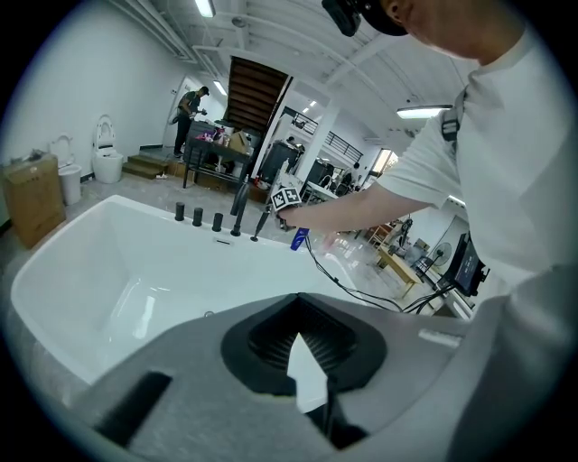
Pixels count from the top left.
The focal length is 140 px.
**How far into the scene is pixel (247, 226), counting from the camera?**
1.91 m

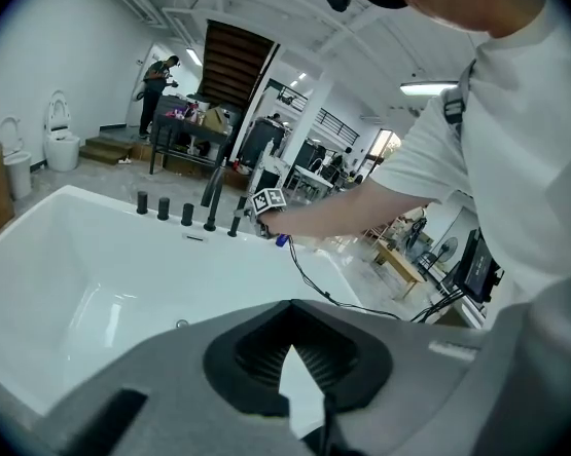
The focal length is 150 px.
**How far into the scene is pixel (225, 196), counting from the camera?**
2.32 m

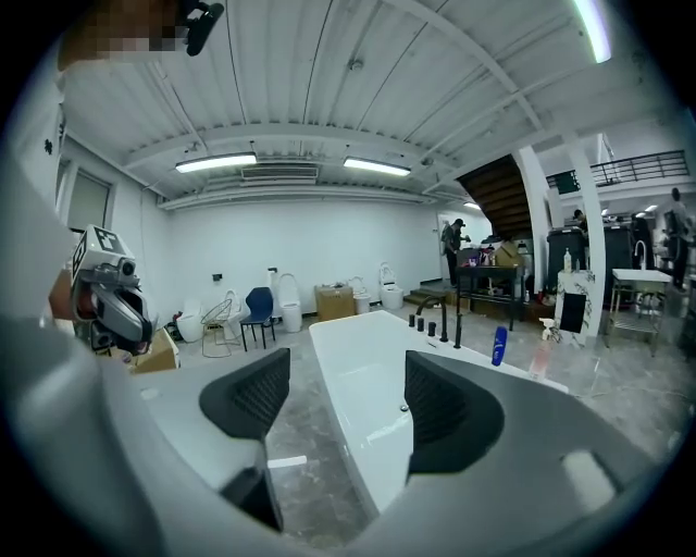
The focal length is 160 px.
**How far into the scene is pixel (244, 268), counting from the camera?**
3.04 m

